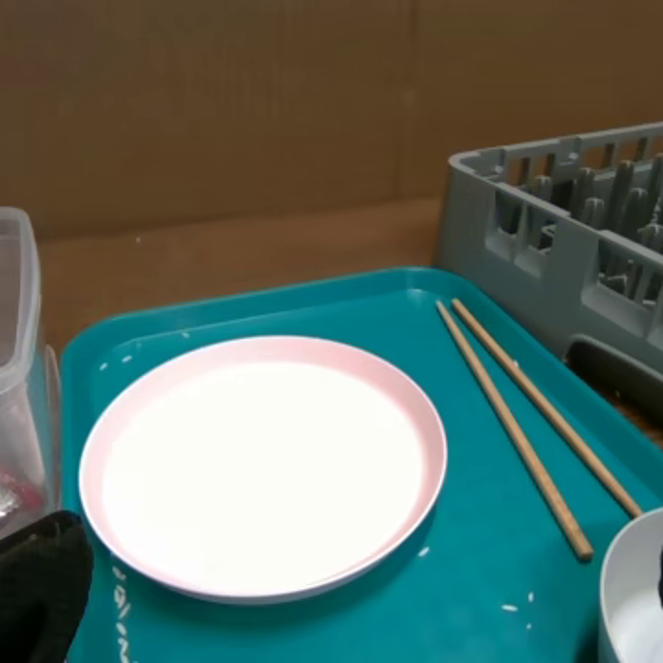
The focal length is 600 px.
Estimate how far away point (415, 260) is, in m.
0.55
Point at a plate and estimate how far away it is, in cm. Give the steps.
Location: (264, 463)
Opposite edges: (80, 470), (444, 470)
Size in pixels = 444 - 80 = 364 px
True size: about 17.7 cm
Depth = focal length * true size / size in pixels = 600 * 17.7 / 364 = 29.2 cm
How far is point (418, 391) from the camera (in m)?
0.35
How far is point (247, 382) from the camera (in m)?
0.37
